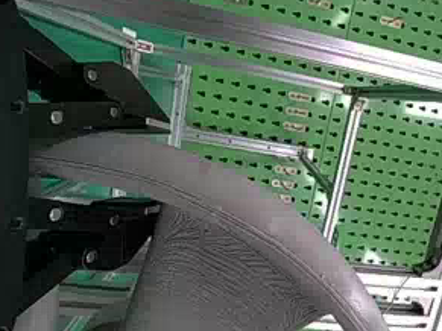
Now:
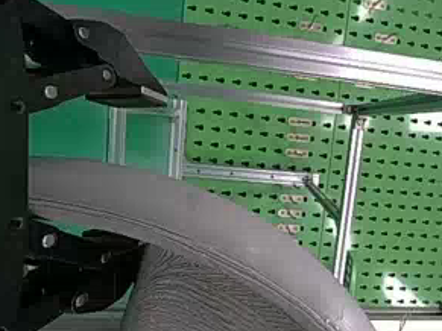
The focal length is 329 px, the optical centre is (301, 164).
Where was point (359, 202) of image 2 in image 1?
[349, 179]
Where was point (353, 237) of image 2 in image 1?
[341, 212]
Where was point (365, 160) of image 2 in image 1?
[359, 139]
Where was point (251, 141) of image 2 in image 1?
[250, 112]
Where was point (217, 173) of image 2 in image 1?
[216, 140]
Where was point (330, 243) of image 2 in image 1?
[318, 215]
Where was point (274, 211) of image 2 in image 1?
[268, 181]
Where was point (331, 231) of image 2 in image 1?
[321, 204]
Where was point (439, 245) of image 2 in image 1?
[420, 225]
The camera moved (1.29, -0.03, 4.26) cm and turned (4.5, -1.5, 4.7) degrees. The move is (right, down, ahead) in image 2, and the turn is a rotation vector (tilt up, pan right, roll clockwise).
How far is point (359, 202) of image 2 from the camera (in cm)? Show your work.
In image 1: (349, 179)
Lens distortion: small
Corrected for the turn = (349, 179) rotated by (-4.5, 1.5, -4.7) degrees = (360, 201)
Disparity in x = 360 - 359 = 1 px, too small to triangulate
Depth by eye ≈ 112.0 cm
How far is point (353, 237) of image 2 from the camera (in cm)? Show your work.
In image 1: (341, 212)
Lens distortion: small
Corrected for the turn = (341, 212) rotated by (-4.5, 1.5, -4.7) degrees = (355, 235)
Disparity in x = 355 - 353 = 2 px, too small to triangulate
Depth by eye ≈ 112.4 cm
